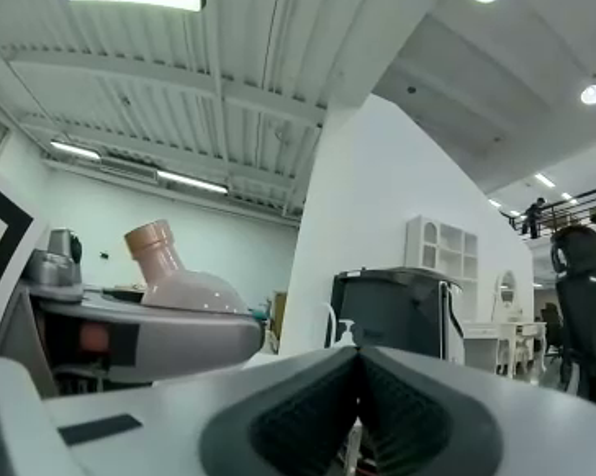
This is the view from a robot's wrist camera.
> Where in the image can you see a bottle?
[187, 282]
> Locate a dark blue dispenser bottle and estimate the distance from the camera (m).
Not in the image
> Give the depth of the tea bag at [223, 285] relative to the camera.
Not in this picture
